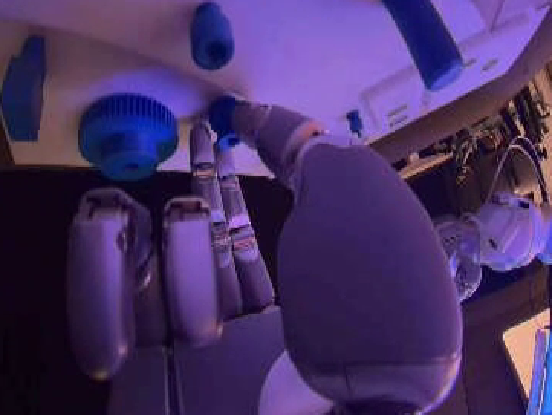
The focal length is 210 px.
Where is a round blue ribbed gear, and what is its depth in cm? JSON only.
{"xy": [127, 132], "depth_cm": 9.0}
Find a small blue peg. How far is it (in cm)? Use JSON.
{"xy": [222, 111], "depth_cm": 11.9}
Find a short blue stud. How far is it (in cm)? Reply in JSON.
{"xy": [210, 34], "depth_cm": 5.1}
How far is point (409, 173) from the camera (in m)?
1.39
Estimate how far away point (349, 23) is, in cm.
8.2
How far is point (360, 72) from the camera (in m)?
0.13
